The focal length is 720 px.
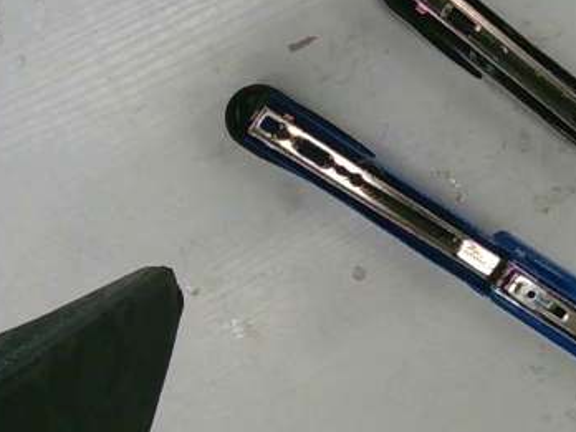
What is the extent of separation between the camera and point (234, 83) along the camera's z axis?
0.32m

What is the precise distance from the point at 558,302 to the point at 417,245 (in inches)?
2.93

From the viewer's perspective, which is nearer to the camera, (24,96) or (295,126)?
(295,126)

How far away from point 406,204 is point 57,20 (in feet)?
0.54

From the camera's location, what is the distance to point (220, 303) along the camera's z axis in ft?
1.14

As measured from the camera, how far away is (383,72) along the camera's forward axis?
31.9 centimetres

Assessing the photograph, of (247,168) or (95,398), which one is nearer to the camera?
(95,398)

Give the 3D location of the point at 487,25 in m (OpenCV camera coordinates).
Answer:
(0.083, -0.079, 0.288)

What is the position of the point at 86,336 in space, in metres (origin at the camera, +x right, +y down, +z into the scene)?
(-0.030, 0.018, 0.115)

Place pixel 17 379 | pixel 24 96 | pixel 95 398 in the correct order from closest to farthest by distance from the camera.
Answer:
pixel 17 379 → pixel 95 398 → pixel 24 96

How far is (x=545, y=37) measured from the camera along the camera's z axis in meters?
0.32

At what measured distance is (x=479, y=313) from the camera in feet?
1.15

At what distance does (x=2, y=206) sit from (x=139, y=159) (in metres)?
0.06

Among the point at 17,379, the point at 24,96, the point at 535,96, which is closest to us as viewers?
the point at 17,379

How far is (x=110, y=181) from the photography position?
1.087 ft

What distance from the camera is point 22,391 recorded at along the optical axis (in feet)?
0.32

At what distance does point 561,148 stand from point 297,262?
5.44 inches

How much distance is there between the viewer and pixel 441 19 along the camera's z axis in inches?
11.32

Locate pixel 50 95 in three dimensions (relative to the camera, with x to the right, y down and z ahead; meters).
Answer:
(-0.098, -0.051, 0.321)

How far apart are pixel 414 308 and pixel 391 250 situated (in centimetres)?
3.3

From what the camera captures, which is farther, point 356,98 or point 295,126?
point 356,98

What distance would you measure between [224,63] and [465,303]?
0.16 metres

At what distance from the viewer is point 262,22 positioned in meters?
0.31
